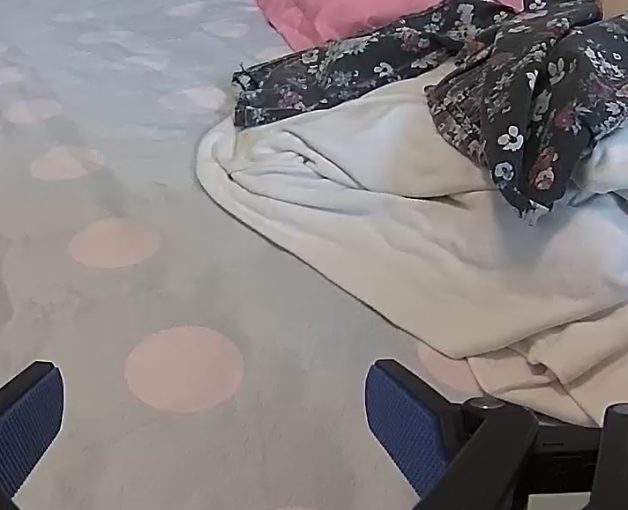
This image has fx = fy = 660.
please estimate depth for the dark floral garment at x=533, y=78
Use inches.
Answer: 15.8 inches
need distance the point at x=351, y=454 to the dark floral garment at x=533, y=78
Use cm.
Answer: 26.2 centimeters
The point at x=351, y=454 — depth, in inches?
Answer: 12.8 inches
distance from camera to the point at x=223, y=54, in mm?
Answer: 792 millimeters
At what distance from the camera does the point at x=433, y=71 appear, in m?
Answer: 0.570 meters
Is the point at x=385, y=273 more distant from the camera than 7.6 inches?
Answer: Yes
